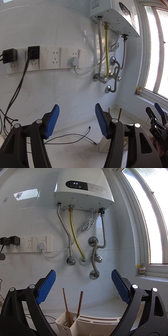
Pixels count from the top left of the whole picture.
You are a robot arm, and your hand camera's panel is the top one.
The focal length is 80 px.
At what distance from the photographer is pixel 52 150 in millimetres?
297

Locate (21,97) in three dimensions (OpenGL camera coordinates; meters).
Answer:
(-0.260, -0.056, -0.256)

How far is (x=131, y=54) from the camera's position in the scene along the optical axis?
0.57 m

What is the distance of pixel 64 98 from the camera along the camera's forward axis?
0.39 meters

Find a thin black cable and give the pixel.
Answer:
[73,134]

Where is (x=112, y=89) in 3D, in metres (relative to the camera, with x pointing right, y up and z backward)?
(0.232, -0.042, -0.619)

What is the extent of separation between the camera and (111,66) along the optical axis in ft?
1.70

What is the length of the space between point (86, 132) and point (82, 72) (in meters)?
0.39

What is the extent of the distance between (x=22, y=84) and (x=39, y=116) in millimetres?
183

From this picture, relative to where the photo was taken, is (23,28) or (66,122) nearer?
(23,28)

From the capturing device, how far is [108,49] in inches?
16.74

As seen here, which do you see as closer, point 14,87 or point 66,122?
point 14,87

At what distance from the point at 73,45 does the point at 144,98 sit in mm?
686

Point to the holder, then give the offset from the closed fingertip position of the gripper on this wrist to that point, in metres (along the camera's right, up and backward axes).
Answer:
(103,146), offset (0.115, -0.273, -0.175)

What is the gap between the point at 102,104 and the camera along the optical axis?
0.61 meters

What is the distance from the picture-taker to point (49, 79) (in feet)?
1.01

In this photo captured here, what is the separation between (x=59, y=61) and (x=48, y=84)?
106 mm

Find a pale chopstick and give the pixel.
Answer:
(146, 122)

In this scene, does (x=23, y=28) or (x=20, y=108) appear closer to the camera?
(x=23, y=28)

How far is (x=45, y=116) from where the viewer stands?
0.08m
